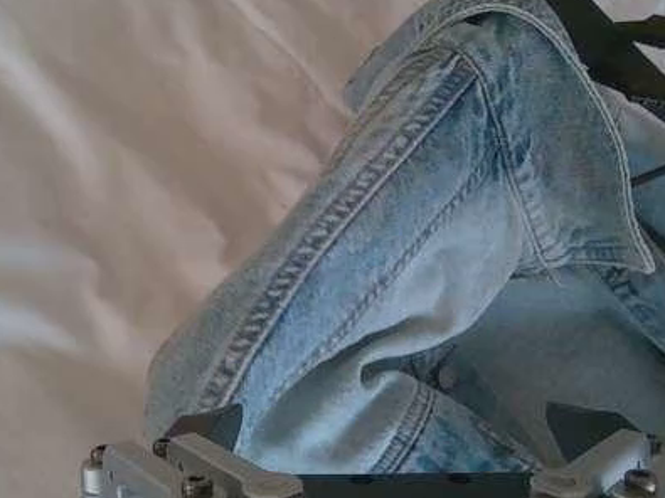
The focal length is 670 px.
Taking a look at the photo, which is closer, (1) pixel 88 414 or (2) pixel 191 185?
(1) pixel 88 414

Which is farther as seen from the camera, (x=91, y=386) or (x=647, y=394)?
(x=647, y=394)

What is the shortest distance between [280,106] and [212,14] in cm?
11.2

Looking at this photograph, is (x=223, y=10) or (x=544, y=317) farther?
(x=223, y=10)

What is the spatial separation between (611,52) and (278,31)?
306 millimetres

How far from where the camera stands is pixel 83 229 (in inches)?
17.47

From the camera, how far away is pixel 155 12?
56.7 centimetres

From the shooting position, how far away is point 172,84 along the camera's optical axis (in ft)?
1.745

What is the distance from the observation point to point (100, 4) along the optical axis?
55.7 cm

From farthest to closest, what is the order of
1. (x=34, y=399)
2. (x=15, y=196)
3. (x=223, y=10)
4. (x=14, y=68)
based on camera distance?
(x=223, y=10) > (x=14, y=68) > (x=15, y=196) > (x=34, y=399)

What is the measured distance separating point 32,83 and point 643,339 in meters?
0.489

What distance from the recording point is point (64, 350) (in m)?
0.397

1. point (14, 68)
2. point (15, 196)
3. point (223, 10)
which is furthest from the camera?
point (223, 10)

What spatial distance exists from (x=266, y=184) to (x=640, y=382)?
31.0 centimetres

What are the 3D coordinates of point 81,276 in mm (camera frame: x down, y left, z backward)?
(18, 158, -425)

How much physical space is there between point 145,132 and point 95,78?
0.201 feet

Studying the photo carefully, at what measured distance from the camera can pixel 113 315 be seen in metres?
0.418

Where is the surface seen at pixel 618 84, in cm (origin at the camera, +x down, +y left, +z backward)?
(-9.6, -16.8, -38.4)

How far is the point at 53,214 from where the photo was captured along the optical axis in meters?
0.443

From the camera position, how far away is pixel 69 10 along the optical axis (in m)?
0.545

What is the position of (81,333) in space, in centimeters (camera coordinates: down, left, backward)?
(5.2, 15.1, -40.6)

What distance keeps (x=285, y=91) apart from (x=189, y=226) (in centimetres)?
15.8

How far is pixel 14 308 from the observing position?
400mm
